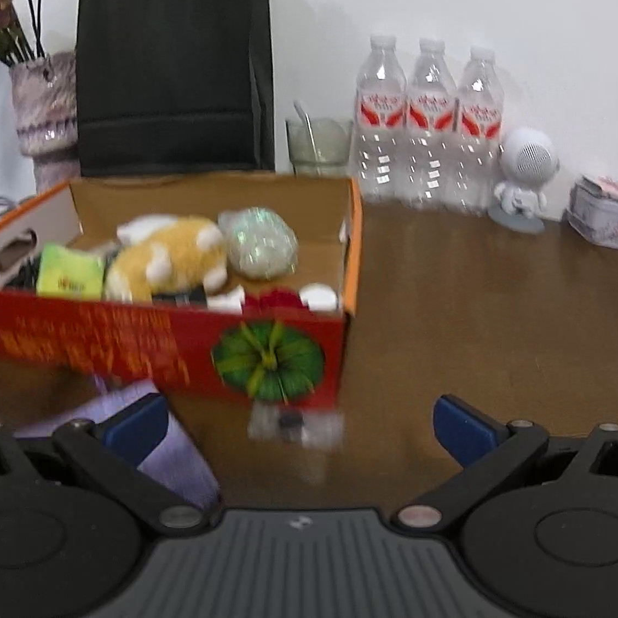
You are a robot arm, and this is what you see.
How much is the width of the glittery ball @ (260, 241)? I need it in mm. 57 mm
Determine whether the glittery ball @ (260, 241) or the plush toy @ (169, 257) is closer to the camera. the plush toy
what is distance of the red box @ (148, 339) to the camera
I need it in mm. 206 mm
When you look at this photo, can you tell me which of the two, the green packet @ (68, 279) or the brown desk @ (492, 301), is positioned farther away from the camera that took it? the brown desk
